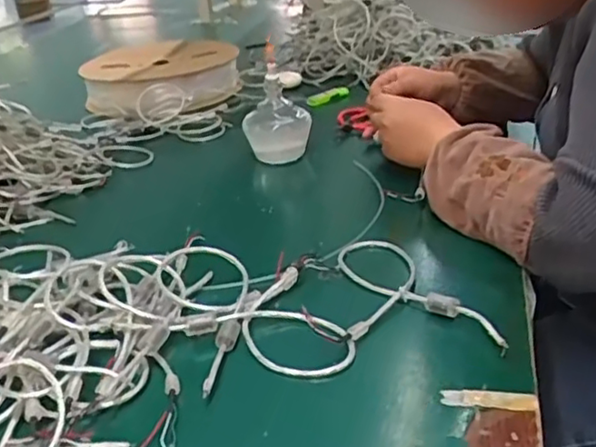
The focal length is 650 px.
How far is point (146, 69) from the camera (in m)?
1.061
